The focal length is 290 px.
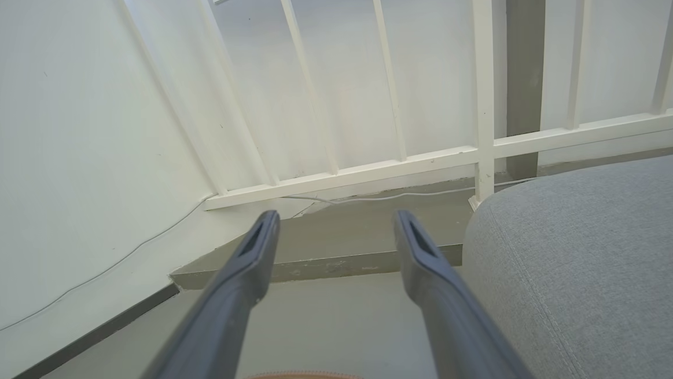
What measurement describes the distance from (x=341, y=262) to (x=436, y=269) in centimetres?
71.4

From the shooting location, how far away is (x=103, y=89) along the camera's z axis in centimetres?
70.0

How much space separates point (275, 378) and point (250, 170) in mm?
682

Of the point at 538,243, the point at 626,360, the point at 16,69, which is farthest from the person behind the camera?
the point at 16,69

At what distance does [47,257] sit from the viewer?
2.272 ft

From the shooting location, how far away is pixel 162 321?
818 millimetres

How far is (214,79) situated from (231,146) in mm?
210

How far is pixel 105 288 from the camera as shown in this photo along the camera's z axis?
79.2 centimetres

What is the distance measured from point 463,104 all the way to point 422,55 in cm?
19.7

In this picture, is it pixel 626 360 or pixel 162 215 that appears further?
pixel 162 215

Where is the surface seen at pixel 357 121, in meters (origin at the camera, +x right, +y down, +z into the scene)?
(0.071, -0.228, 0.961)

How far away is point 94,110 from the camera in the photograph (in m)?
0.70

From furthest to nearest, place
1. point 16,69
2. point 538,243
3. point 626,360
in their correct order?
point 16,69 → point 538,243 → point 626,360

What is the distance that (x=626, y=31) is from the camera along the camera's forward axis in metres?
0.60

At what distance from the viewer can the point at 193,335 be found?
59 mm

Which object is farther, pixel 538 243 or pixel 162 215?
pixel 162 215

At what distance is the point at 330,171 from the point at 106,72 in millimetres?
640

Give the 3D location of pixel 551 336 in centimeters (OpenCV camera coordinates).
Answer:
(18.3, 12.6, 23.8)

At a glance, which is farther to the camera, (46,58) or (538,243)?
(46,58)

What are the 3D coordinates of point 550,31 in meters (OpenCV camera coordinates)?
(0.542, -0.401, 0.721)

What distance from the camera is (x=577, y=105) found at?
2.064 ft

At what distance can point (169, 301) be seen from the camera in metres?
0.90

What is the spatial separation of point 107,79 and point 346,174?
0.67 meters
